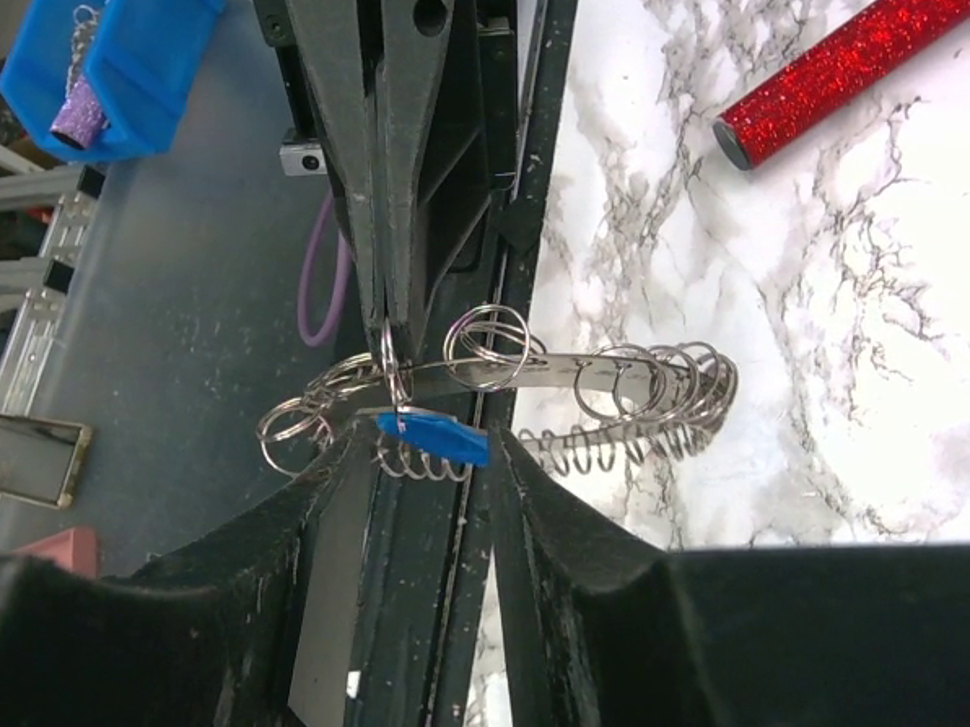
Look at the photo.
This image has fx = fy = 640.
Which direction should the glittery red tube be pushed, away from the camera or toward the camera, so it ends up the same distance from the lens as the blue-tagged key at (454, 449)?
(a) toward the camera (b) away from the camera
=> a
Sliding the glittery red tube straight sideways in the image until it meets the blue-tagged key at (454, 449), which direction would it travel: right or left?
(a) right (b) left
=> b
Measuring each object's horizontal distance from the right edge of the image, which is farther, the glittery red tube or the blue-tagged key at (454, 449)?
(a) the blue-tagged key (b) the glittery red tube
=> a
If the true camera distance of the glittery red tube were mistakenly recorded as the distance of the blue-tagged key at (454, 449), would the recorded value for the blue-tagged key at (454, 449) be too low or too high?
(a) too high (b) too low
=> a
